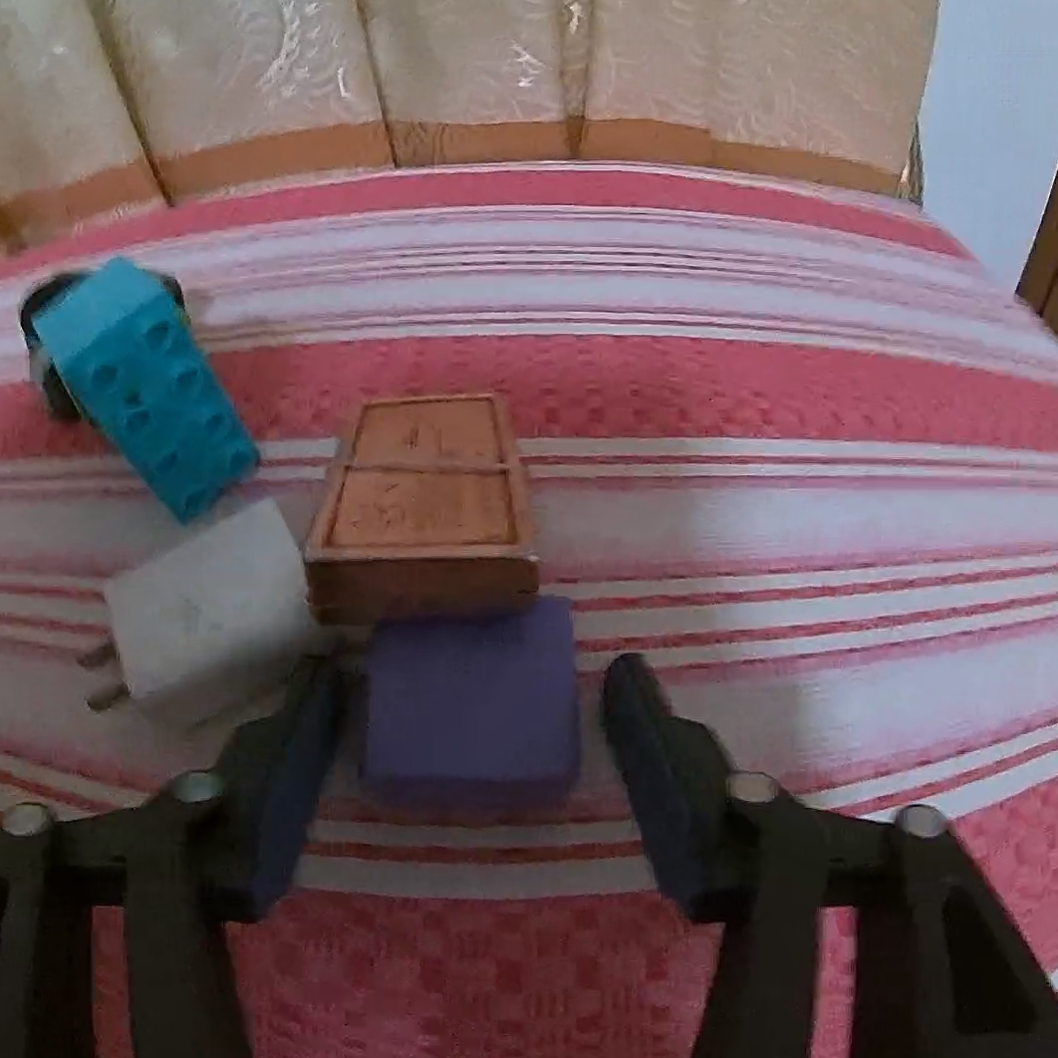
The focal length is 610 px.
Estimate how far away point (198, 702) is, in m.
0.12
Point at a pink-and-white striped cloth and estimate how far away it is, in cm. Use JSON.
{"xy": [824, 477], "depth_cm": 16.1}
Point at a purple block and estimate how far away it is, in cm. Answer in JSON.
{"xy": [470, 702], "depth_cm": 10.5}
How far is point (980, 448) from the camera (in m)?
0.17
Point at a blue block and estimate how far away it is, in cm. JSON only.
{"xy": [122, 347], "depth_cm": 11.9}
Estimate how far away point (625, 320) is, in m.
0.21
